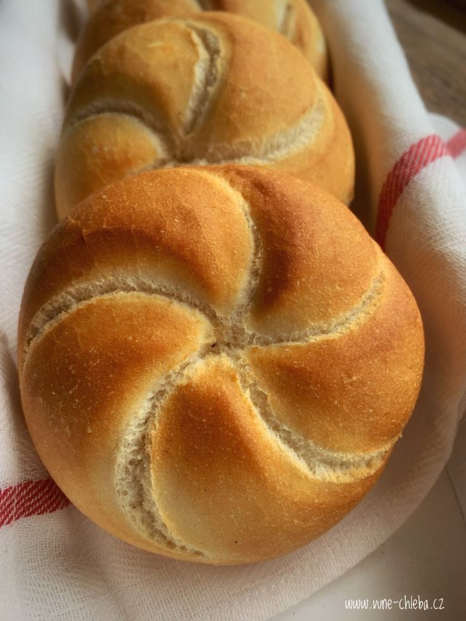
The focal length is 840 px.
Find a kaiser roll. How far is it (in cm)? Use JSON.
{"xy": [214, 362], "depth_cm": 20.4}
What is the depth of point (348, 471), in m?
0.21
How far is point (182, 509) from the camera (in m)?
0.20
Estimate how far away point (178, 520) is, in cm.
20.0
